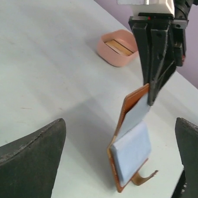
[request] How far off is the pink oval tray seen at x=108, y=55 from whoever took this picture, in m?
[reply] About 0.509 m.
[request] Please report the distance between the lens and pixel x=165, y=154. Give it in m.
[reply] About 0.376 m.
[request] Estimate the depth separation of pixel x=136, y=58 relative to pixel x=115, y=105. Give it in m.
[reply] About 0.203 m.
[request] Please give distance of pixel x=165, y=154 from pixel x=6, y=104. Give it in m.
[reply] About 0.308 m.
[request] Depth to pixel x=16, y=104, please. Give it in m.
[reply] About 0.320 m.
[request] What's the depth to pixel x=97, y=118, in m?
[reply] About 0.369 m.
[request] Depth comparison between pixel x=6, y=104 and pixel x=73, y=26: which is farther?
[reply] Pixel x=73, y=26.
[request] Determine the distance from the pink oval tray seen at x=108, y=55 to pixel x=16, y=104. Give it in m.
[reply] About 0.278 m.
